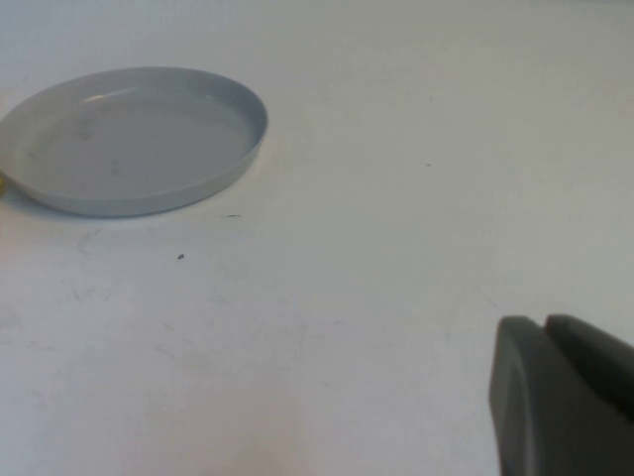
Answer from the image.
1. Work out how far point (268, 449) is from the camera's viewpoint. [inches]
10.3 in, roughly.
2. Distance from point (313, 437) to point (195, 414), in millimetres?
My estimate is 55 mm.
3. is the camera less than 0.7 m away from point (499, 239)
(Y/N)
Y.
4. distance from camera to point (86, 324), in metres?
It's about 0.316 m away.
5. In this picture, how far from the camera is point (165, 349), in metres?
Depth: 0.303 m.
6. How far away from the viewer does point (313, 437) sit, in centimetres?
Depth: 26.5 cm.
